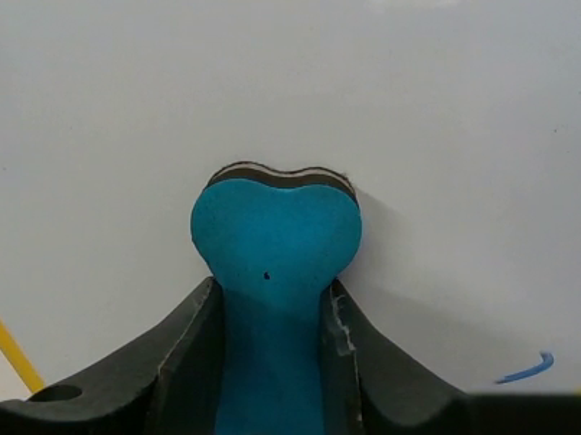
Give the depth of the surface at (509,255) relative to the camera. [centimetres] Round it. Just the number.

15

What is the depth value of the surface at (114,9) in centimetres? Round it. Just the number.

15

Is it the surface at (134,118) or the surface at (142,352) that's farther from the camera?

surface at (134,118)

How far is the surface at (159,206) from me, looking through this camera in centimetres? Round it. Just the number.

16

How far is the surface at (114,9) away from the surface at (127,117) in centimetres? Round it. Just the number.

3

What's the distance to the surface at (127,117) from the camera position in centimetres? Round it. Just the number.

15

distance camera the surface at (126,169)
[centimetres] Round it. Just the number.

16

